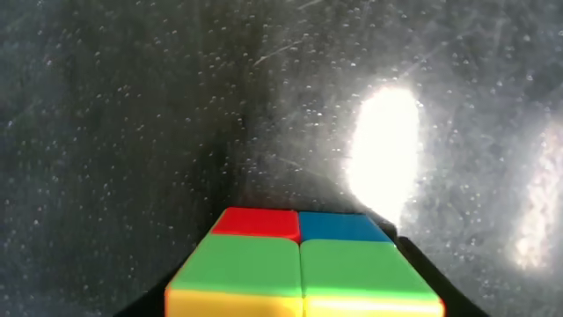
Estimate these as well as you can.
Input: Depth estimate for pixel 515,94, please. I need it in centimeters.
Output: around 9.6 centimeters
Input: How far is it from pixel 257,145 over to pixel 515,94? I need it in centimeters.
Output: around 8.9 centimeters
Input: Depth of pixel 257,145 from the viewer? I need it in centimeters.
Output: around 9.9 centimeters
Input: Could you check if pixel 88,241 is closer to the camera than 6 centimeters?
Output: no
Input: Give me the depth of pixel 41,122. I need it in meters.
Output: around 0.099 meters
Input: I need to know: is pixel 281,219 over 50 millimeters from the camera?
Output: yes
